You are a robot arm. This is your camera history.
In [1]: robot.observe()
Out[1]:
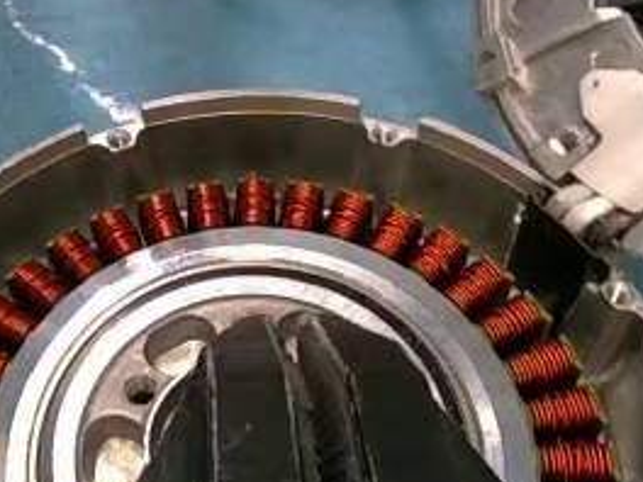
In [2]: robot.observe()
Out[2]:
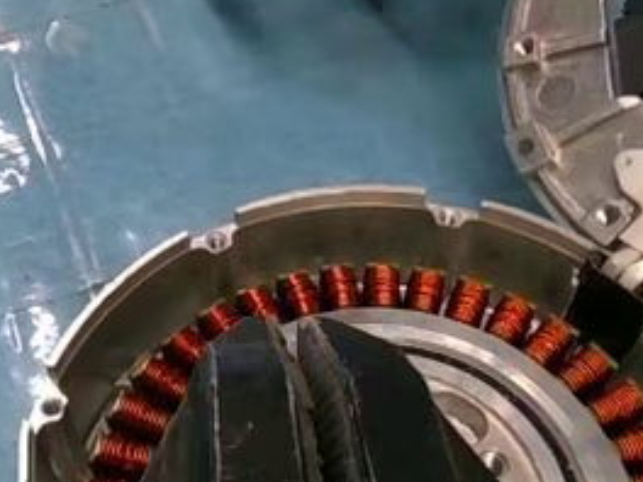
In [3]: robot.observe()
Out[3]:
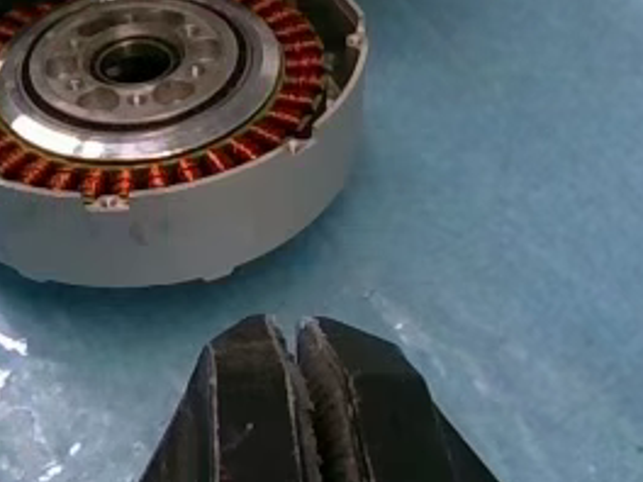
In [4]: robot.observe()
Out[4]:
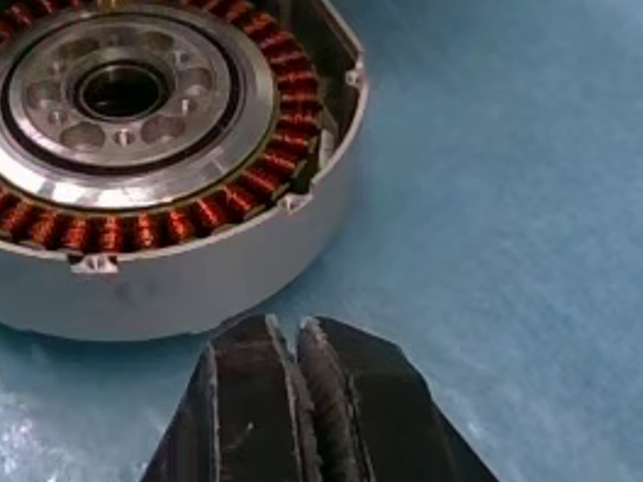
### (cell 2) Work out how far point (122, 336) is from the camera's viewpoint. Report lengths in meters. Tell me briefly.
The camera is separated from point (122, 336) by 0.14 m.

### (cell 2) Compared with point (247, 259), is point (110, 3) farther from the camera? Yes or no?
Yes.

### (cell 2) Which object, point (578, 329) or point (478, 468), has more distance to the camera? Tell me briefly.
Of point (578, 329) and point (478, 468), the camera is farther from point (578, 329).

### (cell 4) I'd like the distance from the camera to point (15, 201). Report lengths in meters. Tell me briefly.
The camera is separated from point (15, 201) by 0.17 m.

